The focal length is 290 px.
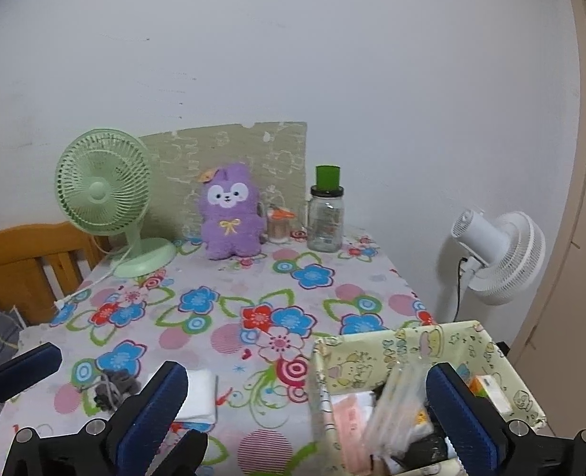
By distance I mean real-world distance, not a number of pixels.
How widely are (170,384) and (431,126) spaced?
826mm

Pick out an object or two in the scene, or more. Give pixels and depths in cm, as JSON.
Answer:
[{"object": "purple plush toy", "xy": [230, 216], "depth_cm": 62.2}, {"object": "white folded soft pack", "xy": [202, 398], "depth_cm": 28.3}]

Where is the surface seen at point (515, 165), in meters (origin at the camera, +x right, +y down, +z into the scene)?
(0.735, -0.277, 0.755)

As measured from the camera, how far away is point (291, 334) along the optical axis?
0.411 meters

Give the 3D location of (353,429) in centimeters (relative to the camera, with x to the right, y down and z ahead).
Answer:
(5.8, 18.1, 23.2)

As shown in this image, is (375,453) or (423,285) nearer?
(375,453)

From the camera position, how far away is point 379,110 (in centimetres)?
67.8

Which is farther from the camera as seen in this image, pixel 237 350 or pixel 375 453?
pixel 237 350

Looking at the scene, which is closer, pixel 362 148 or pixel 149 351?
pixel 149 351

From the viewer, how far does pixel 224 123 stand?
2.161 feet

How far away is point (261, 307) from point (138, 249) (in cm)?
35.3

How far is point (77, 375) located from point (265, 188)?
0.587 meters

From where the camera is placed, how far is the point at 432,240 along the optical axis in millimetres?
841

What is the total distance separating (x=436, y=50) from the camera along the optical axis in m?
0.607

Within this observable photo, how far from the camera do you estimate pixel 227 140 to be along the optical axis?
0.676 m

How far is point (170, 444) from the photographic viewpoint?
0.240 meters

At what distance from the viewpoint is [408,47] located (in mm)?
606

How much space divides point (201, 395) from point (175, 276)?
1.086 ft
